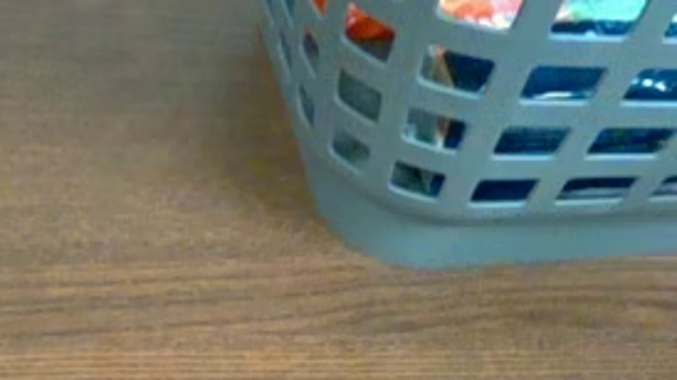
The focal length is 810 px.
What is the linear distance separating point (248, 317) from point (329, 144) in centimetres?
6.6

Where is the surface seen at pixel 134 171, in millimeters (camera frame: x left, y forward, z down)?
(83, 320, -7)

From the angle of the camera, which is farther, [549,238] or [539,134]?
[549,238]

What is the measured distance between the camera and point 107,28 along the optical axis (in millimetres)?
389

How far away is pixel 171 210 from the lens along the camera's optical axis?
12.11 inches

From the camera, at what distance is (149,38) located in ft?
1.28

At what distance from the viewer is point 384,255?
308mm

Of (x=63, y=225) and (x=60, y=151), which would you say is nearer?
(x=63, y=225)

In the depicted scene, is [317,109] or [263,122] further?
[263,122]

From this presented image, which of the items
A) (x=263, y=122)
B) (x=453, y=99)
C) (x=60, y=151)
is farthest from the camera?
(x=263, y=122)

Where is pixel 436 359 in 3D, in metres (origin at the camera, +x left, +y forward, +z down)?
(-0.033, 0.281, 0.059)

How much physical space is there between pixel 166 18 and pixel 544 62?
0.761ft

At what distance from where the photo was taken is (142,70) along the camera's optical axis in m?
0.37

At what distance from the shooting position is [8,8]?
38.6cm

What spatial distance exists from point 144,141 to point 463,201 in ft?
0.46

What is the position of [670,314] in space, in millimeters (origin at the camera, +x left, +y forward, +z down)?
(-126, 319, 49)

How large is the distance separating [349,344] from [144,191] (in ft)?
0.34

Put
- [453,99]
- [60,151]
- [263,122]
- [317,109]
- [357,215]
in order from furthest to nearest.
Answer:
[263,122] → [60,151] → [357,215] → [317,109] → [453,99]

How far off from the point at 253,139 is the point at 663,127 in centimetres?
16.1

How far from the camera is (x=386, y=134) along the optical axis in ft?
0.84

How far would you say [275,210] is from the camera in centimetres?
31.8

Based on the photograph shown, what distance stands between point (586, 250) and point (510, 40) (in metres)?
0.13

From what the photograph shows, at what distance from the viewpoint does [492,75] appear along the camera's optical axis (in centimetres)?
23.1
